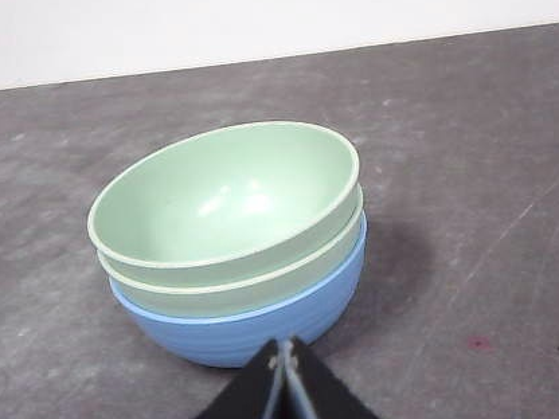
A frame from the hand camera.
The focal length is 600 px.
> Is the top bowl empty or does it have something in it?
The top bowl is empty.
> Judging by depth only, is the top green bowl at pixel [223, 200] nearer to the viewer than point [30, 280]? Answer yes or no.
yes
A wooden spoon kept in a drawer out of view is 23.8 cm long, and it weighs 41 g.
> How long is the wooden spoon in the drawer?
The wooden spoon is 23.8 cm long.
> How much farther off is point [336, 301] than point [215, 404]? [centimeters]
around 18.7 cm
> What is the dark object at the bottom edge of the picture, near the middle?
The robot's gripper
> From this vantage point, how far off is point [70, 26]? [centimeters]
around 83.7 cm
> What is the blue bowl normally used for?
Holding or serving food
